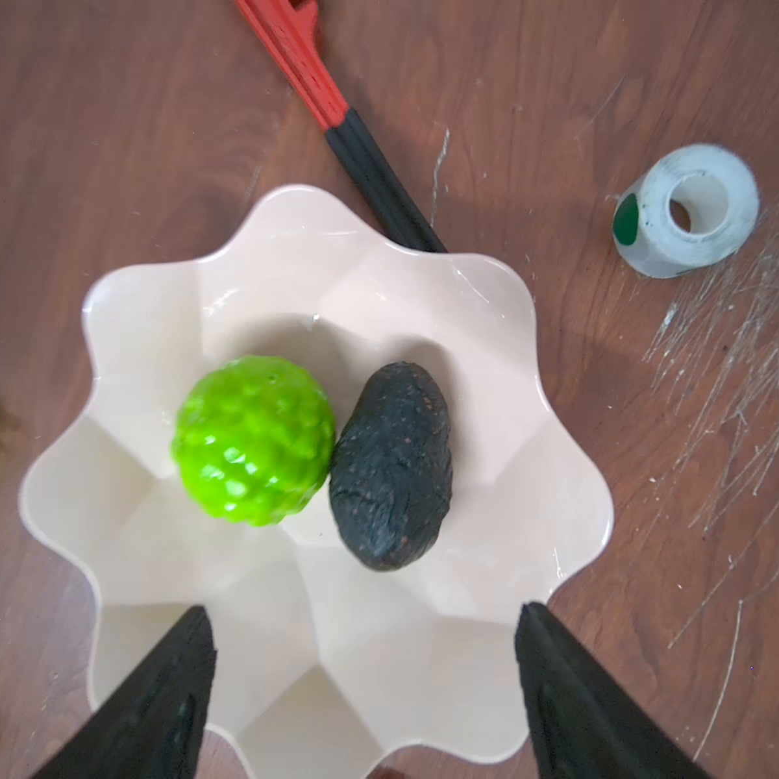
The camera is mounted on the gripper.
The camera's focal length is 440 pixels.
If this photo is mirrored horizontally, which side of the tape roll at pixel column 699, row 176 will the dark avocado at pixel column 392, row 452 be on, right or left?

Right.

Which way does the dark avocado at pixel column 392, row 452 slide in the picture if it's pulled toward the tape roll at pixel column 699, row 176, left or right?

Right.

